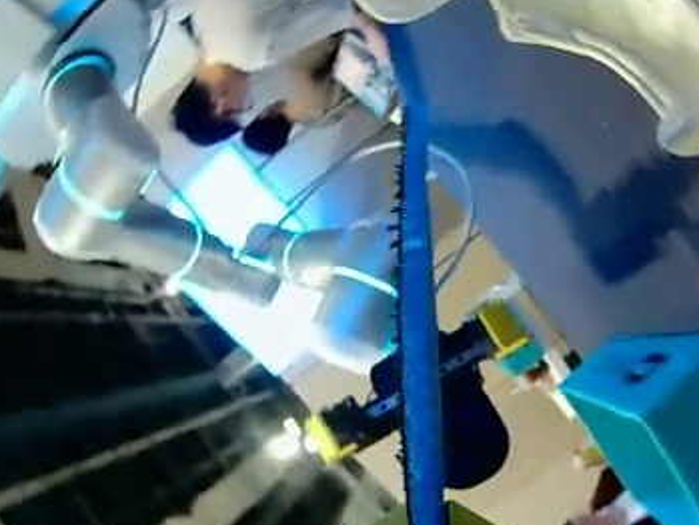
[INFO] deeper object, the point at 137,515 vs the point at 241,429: The point at 241,429
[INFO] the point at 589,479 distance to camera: 2.03 m
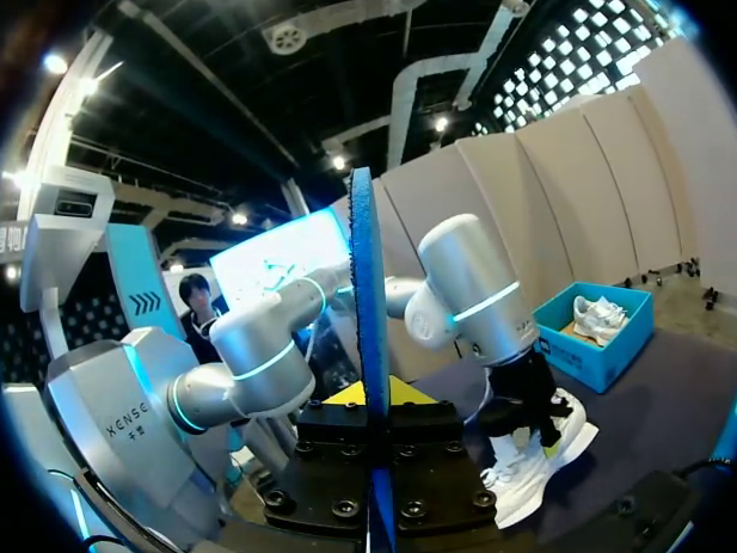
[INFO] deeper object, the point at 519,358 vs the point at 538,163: The point at 538,163
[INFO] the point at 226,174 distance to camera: 4.07 m
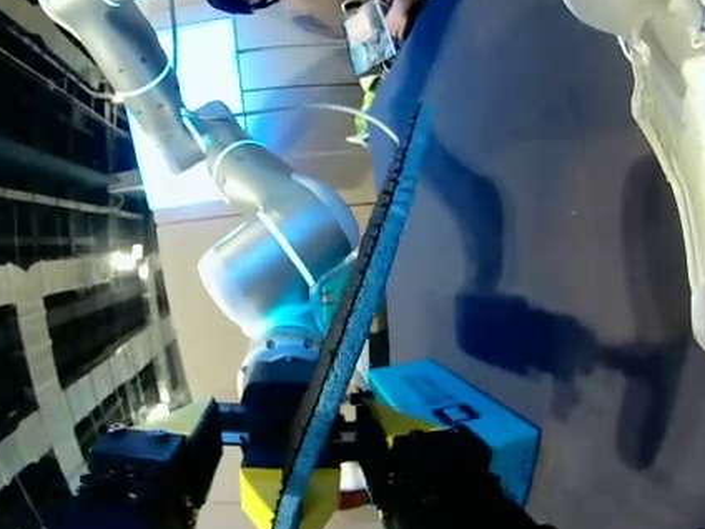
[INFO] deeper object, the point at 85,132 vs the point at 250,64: The point at 85,132
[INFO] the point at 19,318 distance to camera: 2.70 m
